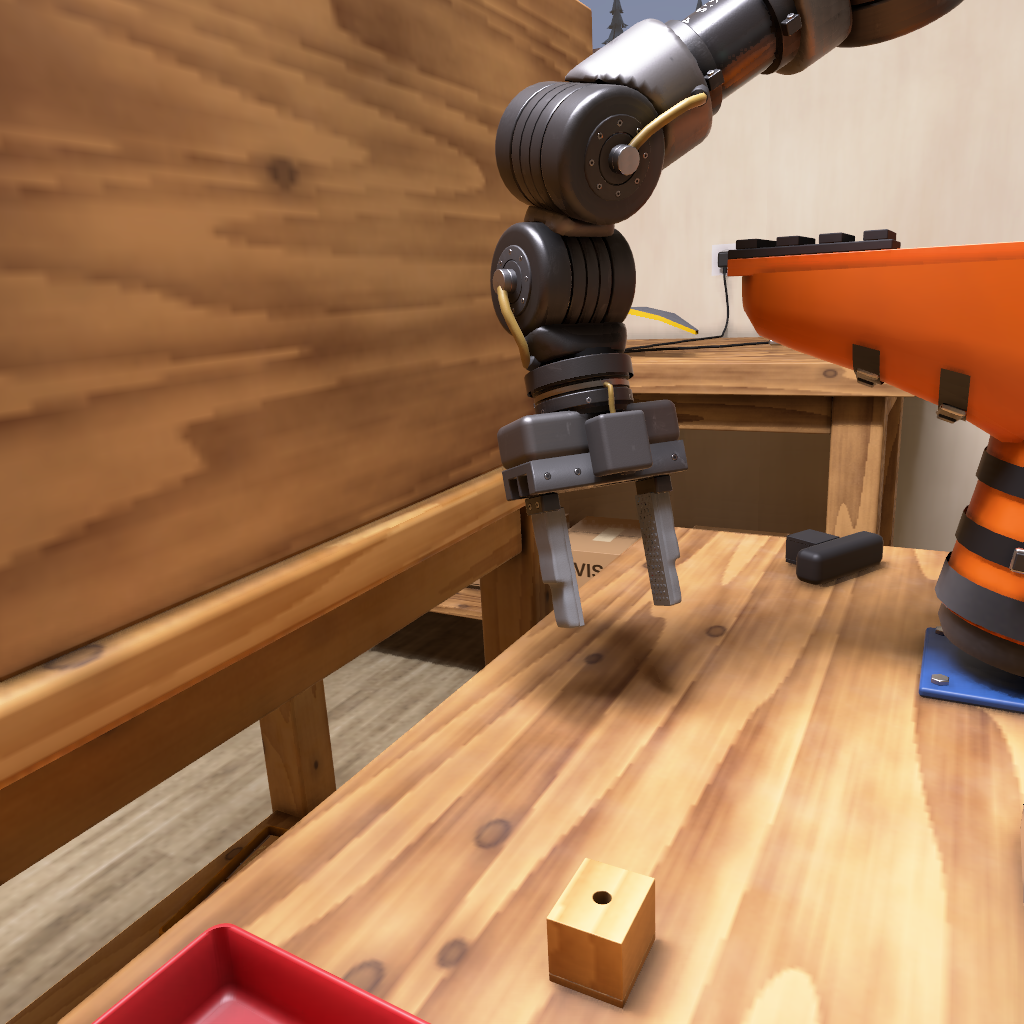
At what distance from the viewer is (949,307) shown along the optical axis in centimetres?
48.0

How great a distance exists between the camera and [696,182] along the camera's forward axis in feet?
7.053

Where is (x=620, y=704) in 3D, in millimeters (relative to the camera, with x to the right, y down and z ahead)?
(73, 130, 554)

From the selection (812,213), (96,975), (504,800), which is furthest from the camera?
(812,213)

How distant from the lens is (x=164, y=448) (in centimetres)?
41.7

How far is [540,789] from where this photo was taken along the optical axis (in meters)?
0.465

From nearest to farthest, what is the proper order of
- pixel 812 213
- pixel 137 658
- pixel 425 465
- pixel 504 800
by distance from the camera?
pixel 137 658, pixel 504 800, pixel 425 465, pixel 812 213

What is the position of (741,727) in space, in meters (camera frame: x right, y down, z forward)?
(0.144, 0.136, 0.518)

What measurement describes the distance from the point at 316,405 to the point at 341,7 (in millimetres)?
244

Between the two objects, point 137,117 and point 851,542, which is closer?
point 137,117

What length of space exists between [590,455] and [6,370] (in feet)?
1.001

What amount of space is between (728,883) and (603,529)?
1.796m

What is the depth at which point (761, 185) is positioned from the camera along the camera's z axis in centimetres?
207.9

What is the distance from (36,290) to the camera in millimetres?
353

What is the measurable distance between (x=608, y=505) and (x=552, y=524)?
2.019 metres

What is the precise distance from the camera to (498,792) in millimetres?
464

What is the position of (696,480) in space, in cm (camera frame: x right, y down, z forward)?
(52.8, -9.0, 235.5)

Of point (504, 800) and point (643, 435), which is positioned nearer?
point (504, 800)

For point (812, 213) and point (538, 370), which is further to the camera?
point (812, 213)

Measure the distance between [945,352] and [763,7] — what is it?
228mm

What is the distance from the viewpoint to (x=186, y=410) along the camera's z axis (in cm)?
42.7

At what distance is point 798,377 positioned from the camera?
1.488 metres

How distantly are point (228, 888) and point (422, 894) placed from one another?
96mm
